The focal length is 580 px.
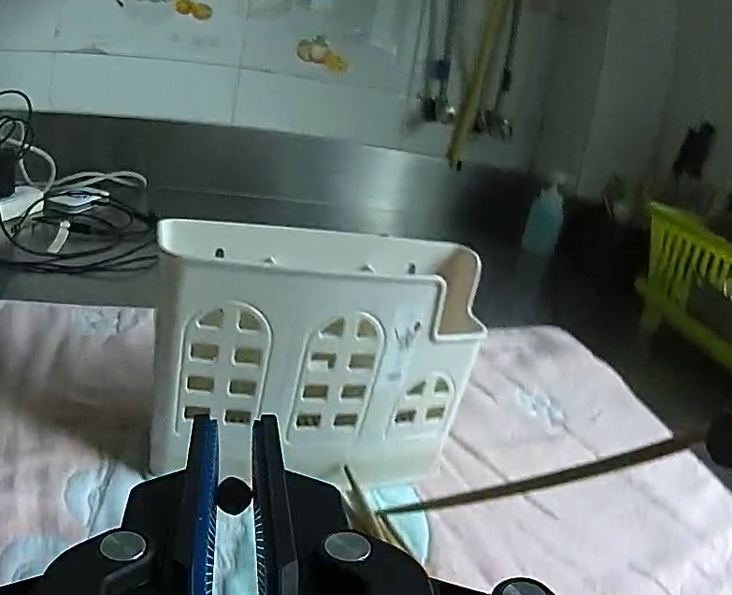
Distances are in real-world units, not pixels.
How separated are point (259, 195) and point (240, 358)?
77.9 cm

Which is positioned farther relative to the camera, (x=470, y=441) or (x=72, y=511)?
(x=470, y=441)

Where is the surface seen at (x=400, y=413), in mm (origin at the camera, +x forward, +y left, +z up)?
(339, -22, -68)

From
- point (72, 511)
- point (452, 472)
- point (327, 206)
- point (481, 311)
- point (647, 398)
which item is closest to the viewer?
point (72, 511)

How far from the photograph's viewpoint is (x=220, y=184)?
3.256 feet

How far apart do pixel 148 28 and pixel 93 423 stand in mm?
774

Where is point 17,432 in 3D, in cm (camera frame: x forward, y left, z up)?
(30.3, 21.2, -8.7)

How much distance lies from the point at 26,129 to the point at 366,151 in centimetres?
62.2

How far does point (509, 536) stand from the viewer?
33.7 cm

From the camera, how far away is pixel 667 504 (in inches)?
15.50

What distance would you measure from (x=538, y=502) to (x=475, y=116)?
0.898 meters

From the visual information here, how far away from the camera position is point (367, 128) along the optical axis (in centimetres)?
106.9

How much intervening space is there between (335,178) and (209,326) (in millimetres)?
826

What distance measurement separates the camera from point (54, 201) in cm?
72.9

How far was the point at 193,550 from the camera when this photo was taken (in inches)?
2.87

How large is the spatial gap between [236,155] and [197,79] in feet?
0.501

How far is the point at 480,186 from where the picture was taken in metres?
1.181

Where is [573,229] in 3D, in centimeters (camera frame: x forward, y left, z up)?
(108.2, -41.4, 12.8)

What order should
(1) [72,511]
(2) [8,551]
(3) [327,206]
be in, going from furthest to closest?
(3) [327,206] → (1) [72,511] → (2) [8,551]

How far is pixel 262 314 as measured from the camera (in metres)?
0.277

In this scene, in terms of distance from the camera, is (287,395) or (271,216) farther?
(271,216)

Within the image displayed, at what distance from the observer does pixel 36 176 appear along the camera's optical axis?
73.6cm

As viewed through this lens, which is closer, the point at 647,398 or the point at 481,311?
the point at 647,398
